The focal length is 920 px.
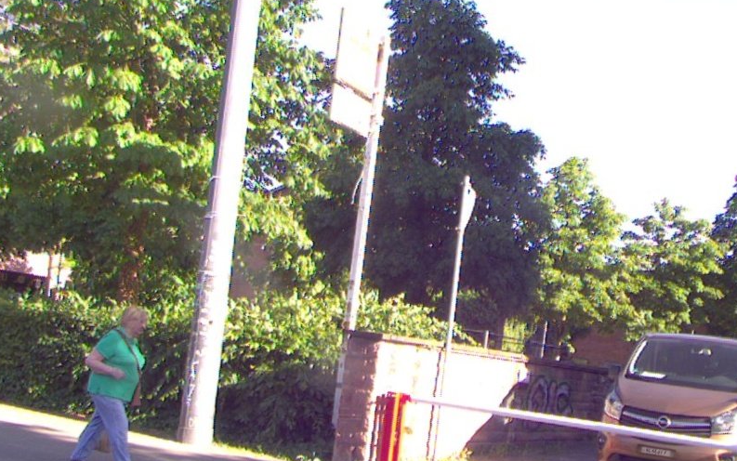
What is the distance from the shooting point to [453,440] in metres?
11.8

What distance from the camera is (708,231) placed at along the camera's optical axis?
3494cm

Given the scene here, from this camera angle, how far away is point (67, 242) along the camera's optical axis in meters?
32.5

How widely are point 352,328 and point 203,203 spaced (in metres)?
3.64

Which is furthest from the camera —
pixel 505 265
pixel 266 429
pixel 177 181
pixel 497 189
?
pixel 497 189

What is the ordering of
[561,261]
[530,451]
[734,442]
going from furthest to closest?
[561,261]
[530,451]
[734,442]

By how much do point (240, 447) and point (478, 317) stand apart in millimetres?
33978

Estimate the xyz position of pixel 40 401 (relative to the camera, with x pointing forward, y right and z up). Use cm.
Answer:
(1348, -473, -240)

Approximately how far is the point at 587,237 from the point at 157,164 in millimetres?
22074

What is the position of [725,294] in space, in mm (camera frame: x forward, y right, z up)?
(33916, 13522, -2271)

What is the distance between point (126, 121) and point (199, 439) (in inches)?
215

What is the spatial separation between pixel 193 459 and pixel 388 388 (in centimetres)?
231

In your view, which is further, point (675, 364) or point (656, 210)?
point (656, 210)

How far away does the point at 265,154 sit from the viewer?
15.7 metres

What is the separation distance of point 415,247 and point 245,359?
38.0ft

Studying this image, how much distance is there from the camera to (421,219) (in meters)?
25.0

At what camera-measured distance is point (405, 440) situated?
35.4 ft

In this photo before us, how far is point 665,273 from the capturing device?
34343mm

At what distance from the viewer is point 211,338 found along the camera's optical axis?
11413 millimetres

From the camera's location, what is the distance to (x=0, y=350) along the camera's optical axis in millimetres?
14042

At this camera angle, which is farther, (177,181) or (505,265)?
(505,265)

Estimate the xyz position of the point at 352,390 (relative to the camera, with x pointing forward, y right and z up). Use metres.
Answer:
(10.49, -0.18, -1.78)

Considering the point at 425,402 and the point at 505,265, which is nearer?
the point at 425,402
